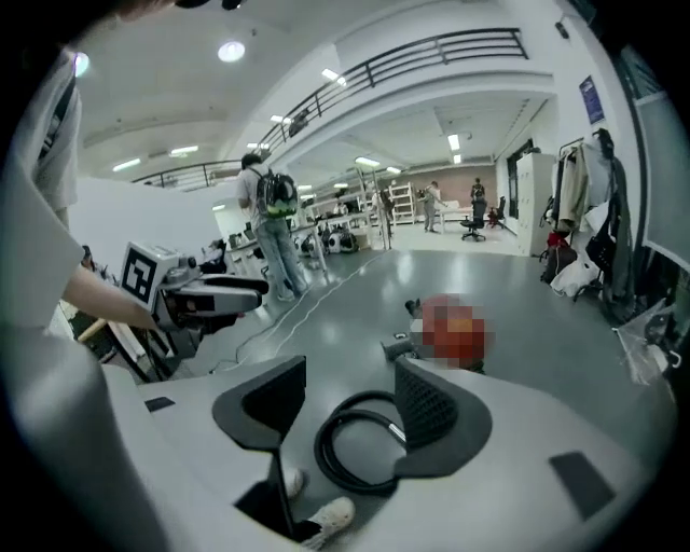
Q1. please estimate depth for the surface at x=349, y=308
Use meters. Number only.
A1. 1.54

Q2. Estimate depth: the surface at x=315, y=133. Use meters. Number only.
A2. 2.67

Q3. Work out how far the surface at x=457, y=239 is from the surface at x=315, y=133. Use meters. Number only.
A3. 4.33

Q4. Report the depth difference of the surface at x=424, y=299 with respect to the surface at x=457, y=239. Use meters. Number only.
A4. -2.49

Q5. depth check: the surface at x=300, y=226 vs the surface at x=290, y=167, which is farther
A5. surface at x=290, y=167

